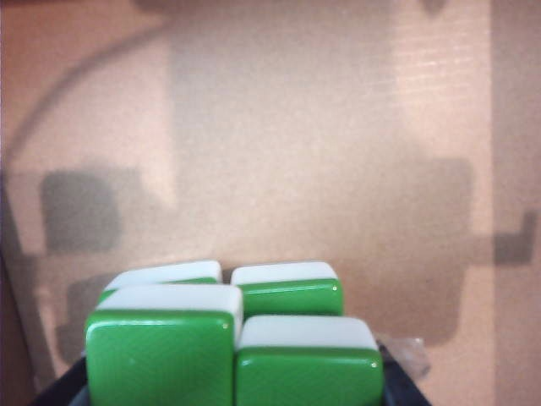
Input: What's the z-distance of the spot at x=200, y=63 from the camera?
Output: 11.3 cm
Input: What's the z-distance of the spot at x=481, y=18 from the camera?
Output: 11.9 cm
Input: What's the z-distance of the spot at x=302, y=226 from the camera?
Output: 12.5 cm
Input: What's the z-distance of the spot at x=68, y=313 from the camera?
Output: 12.3 cm
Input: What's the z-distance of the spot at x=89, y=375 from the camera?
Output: 8.0 cm
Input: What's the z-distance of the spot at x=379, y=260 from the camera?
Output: 12.9 cm
